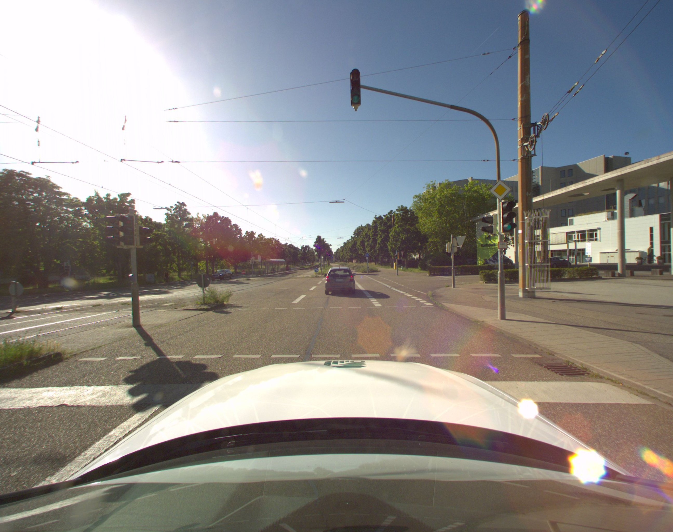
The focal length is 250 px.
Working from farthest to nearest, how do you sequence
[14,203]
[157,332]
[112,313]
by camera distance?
[14,203]
[112,313]
[157,332]

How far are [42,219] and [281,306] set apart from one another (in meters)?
33.6

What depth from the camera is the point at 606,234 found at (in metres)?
47.3

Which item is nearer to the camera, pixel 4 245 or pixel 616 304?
pixel 616 304

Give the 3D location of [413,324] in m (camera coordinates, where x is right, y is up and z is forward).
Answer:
(1.91, -1.55, 6.63)

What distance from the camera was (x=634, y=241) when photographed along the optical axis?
143 ft

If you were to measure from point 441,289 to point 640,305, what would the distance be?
7992mm

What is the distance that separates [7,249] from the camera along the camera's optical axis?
76.0 feet

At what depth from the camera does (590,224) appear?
49.6 metres

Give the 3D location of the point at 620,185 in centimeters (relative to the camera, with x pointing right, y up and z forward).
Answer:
(2230, 623, 2009)

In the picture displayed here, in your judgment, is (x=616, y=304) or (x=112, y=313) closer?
(x=616, y=304)

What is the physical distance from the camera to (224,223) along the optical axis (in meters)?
58.1

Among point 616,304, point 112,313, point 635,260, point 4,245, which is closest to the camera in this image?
point 616,304

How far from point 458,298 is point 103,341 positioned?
11744mm

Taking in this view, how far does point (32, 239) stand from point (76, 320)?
27438mm

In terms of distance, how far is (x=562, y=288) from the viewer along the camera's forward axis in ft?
44.9

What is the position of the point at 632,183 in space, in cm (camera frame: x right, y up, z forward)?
(2533, 692, 2187)

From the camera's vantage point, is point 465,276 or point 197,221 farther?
point 197,221

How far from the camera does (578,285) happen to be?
1552 cm

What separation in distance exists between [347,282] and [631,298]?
11499 mm

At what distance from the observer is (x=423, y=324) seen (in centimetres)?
667

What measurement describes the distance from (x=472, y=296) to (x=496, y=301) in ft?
5.29

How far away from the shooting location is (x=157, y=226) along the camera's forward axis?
41551 millimetres
